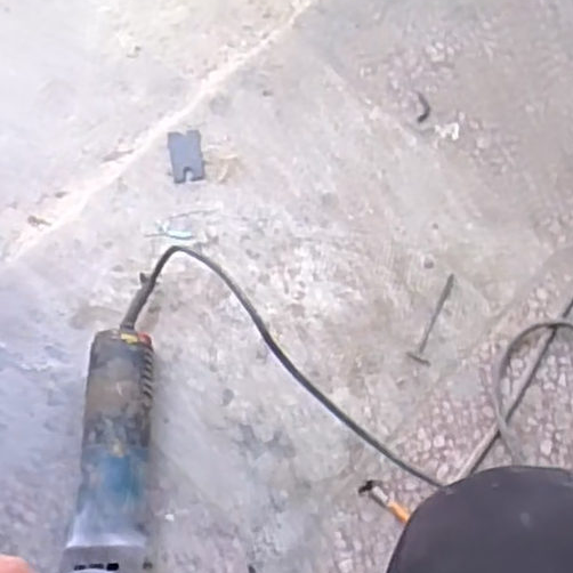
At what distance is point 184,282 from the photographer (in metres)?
0.791

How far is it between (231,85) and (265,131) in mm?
68

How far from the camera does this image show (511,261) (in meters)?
0.771

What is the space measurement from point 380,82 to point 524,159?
17.3cm

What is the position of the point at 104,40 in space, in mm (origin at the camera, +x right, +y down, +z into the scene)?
(-193, -265, 895)

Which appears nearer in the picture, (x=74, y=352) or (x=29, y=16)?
(x=74, y=352)

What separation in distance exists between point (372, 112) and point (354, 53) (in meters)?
0.073

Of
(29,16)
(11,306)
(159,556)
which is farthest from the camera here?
(29,16)

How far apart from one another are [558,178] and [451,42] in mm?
193

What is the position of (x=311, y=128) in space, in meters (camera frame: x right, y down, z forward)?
(0.027, -0.164, 0.831)

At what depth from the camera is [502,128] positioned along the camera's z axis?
817 mm

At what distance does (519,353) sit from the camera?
738 millimetres

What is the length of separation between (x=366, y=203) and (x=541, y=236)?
17.9cm

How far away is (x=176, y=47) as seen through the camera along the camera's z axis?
0.885 metres

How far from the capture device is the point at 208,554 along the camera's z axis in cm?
71.0

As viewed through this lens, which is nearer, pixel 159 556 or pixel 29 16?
pixel 159 556

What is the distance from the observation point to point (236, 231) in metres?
0.802

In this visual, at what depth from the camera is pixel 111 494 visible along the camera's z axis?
673mm

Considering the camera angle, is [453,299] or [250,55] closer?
[453,299]

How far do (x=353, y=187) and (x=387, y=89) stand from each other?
0.397 feet

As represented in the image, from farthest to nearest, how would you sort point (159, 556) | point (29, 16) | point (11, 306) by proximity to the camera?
point (29, 16)
point (11, 306)
point (159, 556)

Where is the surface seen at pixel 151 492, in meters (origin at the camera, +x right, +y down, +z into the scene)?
(-0.118, 0.184, 0.732)

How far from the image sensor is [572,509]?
0.355 m
